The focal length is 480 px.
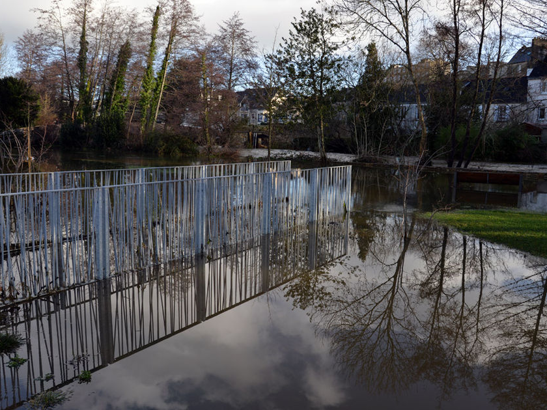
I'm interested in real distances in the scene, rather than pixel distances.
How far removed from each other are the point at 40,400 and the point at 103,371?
0.57m

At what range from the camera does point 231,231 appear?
811 centimetres

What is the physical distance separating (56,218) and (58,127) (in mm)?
30869

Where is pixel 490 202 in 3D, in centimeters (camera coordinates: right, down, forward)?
(617, -6, 1367)

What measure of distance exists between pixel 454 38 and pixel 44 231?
2195 centimetres

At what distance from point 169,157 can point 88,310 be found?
24764 millimetres

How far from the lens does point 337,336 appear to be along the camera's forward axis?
15.5ft

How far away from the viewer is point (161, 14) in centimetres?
3189

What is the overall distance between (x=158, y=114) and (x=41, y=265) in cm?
3495

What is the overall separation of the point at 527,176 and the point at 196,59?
61.8 feet

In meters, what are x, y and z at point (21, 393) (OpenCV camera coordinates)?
(-1.85, 1.38, 3.48)

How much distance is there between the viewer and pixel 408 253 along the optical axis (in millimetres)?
7860

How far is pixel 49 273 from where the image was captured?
6.29 m

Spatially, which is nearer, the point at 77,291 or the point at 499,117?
the point at 77,291

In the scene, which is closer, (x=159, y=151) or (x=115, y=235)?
(x=115, y=235)

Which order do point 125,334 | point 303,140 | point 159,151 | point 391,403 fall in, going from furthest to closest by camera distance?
point 303,140 > point 159,151 > point 125,334 > point 391,403

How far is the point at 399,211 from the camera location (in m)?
11.9

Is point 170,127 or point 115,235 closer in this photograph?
point 115,235

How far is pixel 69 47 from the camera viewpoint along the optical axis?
36.5 metres

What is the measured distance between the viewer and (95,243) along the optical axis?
236 inches

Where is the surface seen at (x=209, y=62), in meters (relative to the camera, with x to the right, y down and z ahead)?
(-3.79, -8.44, 28.17)

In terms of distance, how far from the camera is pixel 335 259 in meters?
7.53

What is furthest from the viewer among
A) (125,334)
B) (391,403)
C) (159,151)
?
(159,151)
